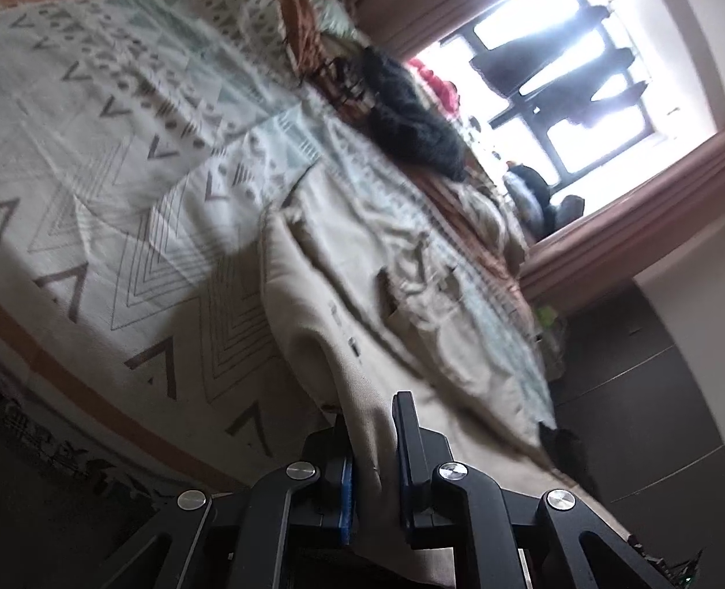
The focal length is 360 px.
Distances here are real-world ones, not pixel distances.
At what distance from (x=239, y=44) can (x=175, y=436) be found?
78.5cm

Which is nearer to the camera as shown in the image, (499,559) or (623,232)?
(499,559)

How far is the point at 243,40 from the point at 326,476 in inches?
34.01

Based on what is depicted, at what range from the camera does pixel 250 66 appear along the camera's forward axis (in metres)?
0.61

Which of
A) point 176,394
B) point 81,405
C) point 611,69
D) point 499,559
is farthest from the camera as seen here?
point 611,69

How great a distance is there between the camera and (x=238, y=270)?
0.31 meters

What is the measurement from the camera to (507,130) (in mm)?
2370

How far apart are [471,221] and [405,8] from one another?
1082mm

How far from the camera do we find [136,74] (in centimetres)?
31.5

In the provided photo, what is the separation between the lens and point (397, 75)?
3.671 feet

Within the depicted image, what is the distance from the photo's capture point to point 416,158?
1.01 meters

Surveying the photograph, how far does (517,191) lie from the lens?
6.344 ft

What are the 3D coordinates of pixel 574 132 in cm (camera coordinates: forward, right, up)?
(225.4, 168.2, 132.5)

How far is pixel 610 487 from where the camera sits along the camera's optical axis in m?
1.27

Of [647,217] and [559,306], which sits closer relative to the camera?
[647,217]

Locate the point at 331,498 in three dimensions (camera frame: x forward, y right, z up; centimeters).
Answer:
(6.9, -0.7, -4.5)

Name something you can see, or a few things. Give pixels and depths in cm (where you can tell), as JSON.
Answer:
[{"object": "large beige garment", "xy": [346, 278]}, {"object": "black knitted garment", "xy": [417, 122], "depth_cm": 105.6}, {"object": "window", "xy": [589, 138]}, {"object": "patterned bedspread", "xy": [100, 156], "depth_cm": 23.5}]

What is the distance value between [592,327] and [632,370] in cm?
45.1
